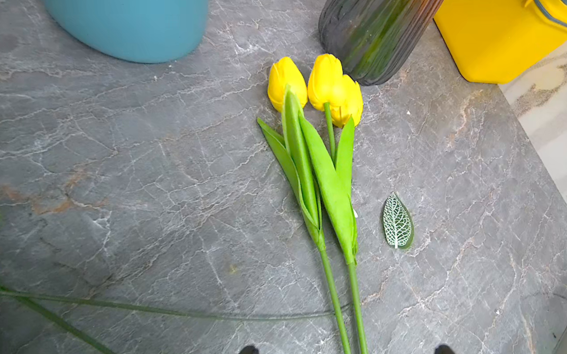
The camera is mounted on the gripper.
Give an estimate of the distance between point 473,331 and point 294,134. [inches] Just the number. 9.5
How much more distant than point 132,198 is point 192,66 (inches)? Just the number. 2.2
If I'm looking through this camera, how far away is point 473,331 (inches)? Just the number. 9.8
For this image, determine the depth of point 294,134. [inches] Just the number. 9.0
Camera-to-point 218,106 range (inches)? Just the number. 10.0
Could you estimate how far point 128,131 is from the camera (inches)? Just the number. 8.7
